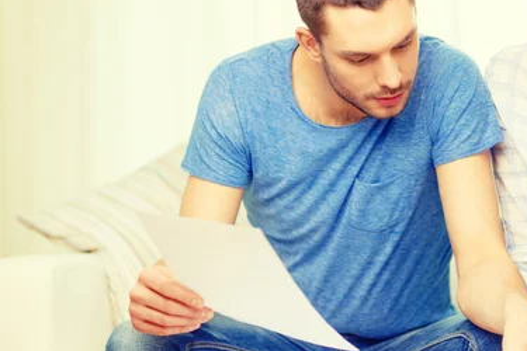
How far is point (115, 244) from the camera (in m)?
3.972
